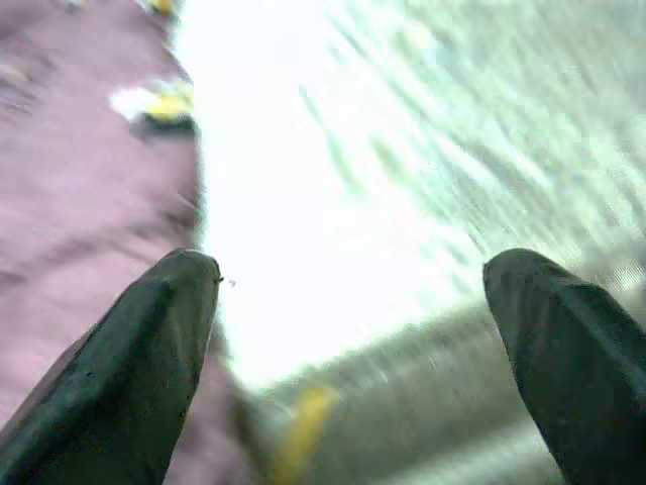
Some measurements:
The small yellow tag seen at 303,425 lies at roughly 16.3 cm from the camera.
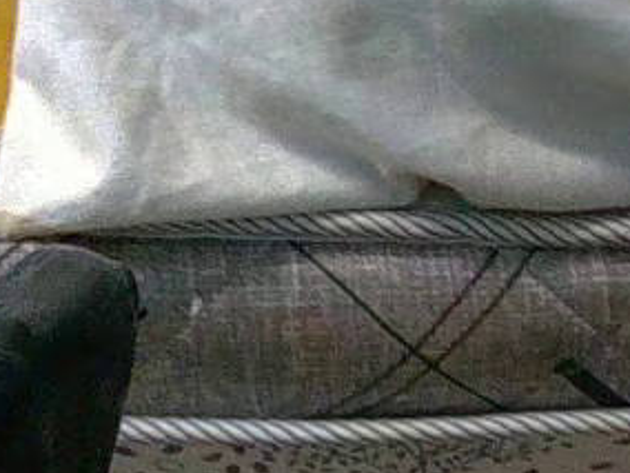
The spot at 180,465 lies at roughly 31.3 cm from the camera.
